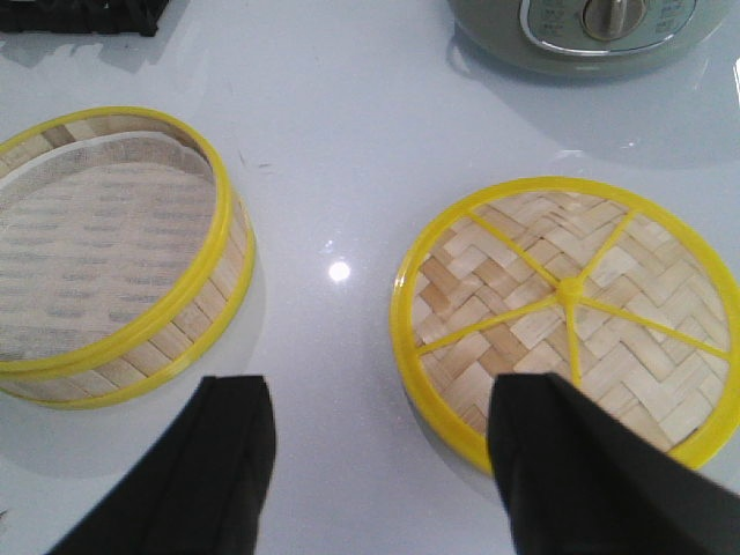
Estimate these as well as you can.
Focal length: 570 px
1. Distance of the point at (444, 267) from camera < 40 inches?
Yes
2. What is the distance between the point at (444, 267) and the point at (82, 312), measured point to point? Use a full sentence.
The real-world distance between the point at (444, 267) and the point at (82, 312) is approximately 9.8 inches.
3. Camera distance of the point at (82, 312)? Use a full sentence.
Looking through the camera, the point at (82, 312) is about 15.4 inches away.
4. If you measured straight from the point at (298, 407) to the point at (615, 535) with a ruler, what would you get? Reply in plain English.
Straight-line distance, the point at (298, 407) to the point at (615, 535): 12.4 inches.
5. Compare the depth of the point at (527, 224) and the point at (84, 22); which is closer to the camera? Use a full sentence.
Of the point at (84, 22) and the point at (527, 224), the one nearer the lens is the point at (527, 224).
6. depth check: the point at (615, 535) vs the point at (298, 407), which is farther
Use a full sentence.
Comparing how far the point at (615, 535) and the point at (298, 407) are from the camera, the farther is the point at (298, 407).
